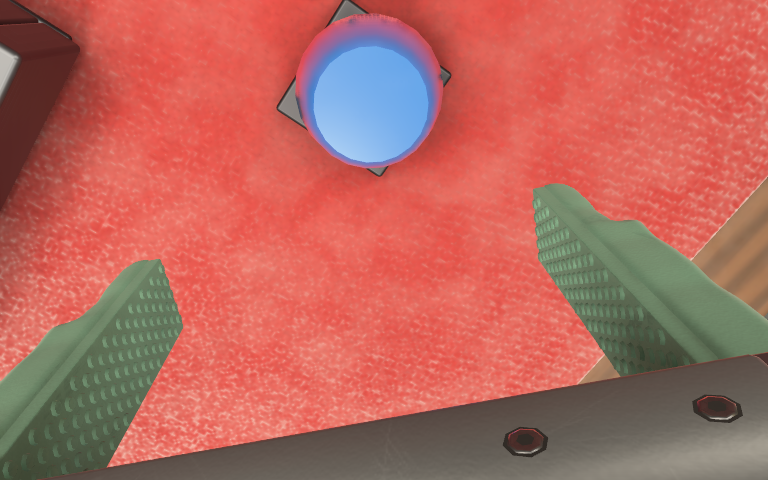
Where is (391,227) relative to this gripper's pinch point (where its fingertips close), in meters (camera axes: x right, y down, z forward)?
(0.015, -0.015, 0.284)

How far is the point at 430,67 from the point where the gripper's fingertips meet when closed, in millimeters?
203

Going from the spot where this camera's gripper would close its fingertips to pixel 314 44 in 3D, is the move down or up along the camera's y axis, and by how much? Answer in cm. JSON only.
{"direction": "up", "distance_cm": 12.5}

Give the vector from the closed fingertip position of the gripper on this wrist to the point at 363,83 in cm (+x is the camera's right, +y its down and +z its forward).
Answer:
(-0.2, -9.2, 15.2)

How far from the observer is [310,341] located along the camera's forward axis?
0.50 metres

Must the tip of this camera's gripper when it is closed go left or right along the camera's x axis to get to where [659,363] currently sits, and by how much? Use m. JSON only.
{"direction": "right", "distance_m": 0.056}

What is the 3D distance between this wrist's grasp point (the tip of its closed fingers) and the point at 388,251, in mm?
291

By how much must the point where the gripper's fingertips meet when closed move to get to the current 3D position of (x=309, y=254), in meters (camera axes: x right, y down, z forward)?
(-0.048, 0.005, 0.289)

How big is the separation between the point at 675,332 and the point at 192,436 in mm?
505

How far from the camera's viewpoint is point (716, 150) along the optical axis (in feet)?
1.50

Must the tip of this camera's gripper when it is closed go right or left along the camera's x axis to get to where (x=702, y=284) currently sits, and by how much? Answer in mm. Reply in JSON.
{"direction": "right", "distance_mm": 67}

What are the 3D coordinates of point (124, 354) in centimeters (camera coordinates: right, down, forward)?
(-6.3, 2.8, 14.8)

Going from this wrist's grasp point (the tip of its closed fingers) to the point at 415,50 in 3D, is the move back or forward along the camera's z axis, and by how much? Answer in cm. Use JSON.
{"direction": "forward", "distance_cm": 15.9}

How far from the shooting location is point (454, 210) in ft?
1.53

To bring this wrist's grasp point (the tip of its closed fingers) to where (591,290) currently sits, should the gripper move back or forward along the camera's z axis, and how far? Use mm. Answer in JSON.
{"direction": "back", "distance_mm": 49}

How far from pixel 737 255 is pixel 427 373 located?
10.59 inches

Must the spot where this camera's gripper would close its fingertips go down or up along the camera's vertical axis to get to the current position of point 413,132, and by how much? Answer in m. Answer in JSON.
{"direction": "up", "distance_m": 0.067}

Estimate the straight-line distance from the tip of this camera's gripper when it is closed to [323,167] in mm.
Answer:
274

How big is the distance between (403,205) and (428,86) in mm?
136

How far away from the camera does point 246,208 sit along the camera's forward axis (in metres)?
0.46
